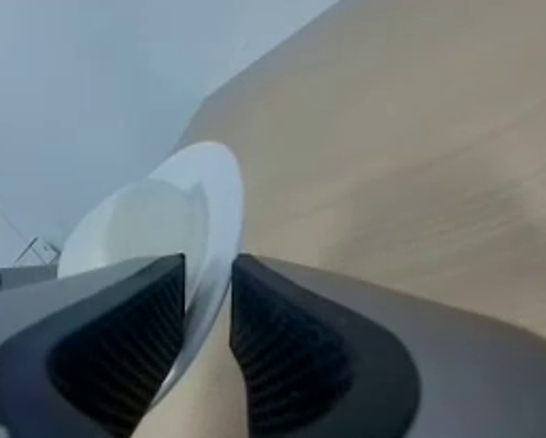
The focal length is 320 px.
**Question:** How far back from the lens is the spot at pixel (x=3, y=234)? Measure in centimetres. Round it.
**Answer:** 215

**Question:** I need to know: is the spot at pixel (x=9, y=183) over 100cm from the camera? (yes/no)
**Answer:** Yes.

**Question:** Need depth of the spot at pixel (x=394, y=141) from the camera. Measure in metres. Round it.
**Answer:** 0.32

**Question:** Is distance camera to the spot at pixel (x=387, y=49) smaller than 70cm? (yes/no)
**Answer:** Yes.

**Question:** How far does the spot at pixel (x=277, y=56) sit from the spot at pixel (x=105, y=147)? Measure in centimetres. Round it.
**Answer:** 99

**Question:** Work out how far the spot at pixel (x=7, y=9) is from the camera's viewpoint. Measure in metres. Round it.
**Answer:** 0.86

